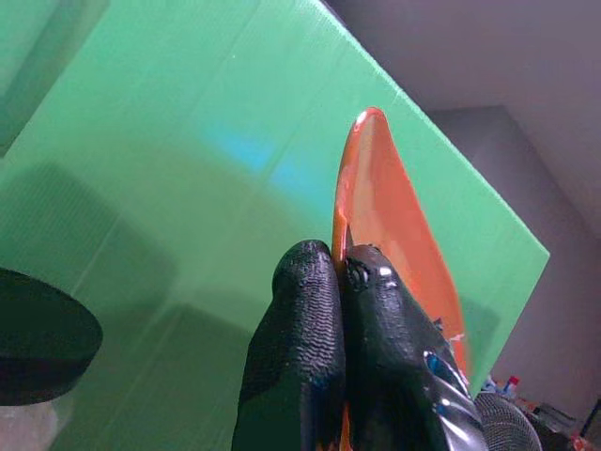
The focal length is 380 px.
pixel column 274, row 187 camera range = 35 centimetres.
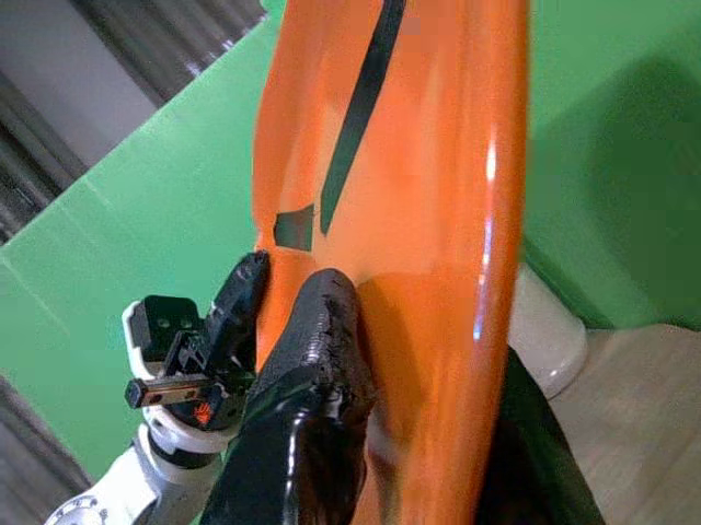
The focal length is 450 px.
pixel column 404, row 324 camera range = 7 centimetres.
